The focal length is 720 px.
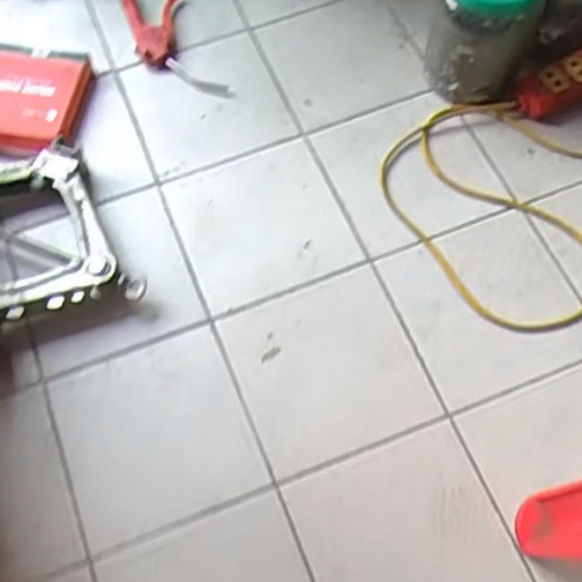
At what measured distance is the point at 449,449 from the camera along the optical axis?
2.494 feet

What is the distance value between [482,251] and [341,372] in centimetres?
22.2

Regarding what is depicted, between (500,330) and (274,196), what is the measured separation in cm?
30.2

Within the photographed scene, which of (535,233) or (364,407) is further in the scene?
(535,233)

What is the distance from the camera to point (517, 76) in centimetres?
93.5

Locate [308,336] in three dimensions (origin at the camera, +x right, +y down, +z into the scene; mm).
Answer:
(20, 50, 804)

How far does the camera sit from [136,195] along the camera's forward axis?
876 mm

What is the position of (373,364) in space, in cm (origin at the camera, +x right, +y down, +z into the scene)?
(9.0, 8.0, 79.7)

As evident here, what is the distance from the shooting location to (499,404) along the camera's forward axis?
774mm

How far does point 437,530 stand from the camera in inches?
28.87

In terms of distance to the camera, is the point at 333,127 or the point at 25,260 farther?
the point at 333,127

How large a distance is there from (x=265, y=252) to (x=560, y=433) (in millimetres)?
374

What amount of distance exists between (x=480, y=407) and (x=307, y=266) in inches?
9.62

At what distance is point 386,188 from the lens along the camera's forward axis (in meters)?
0.869

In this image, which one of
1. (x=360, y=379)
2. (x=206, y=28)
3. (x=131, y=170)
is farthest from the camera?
(x=206, y=28)

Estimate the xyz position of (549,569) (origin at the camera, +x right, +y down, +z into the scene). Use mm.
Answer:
(247, 267, 708)

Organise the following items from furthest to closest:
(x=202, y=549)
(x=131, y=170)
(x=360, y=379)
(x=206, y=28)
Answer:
1. (x=206, y=28)
2. (x=131, y=170)
3. (x=360, y=379)
4. (x=202, y=549)

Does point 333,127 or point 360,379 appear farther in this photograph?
point 333,127

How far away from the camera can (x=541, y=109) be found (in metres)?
0.903

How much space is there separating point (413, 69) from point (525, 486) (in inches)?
20.85

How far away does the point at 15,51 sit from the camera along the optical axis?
3.018 feet

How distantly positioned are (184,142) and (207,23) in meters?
0.206

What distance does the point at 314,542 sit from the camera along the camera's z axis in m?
0.725
